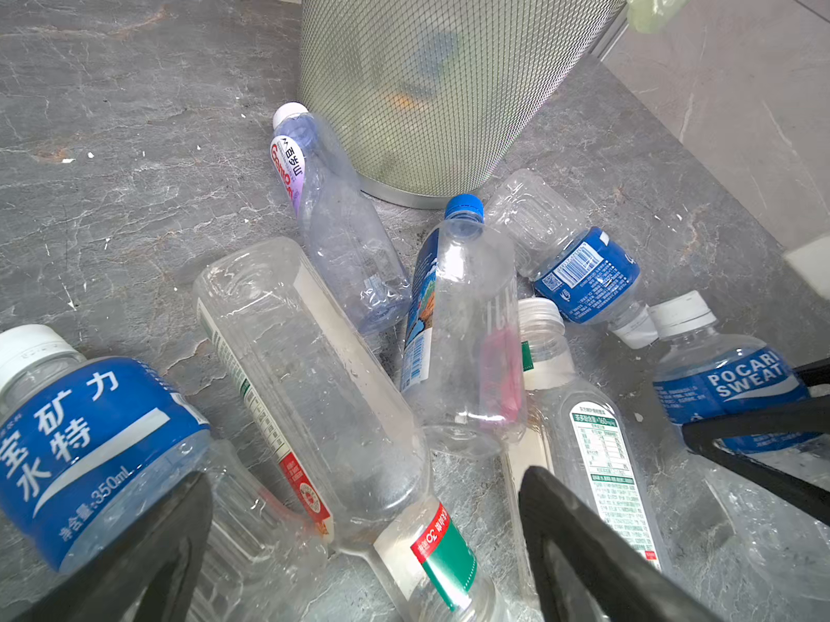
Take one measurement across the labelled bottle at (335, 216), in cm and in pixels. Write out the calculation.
True size ≈ 5.2 cm
Edges: (300, 234), (369, 199)
Size in the image = √((369 − 300)² + (234 − 199)²) = 77 px
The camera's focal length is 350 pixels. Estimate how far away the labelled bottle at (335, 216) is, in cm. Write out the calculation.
Distance from the camera = focal length × true size ÷ size in the image = 350 × 5.2 ÷ 77 = 23.6 cm
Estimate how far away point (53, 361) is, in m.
0.148
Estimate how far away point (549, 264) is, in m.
0.285
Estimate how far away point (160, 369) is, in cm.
19.8
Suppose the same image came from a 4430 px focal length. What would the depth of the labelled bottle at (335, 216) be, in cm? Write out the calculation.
Distance from the camera = focal length × true size ÷ size in the image = 4430 × 5.2 ÷ 77 = 299.2 cm
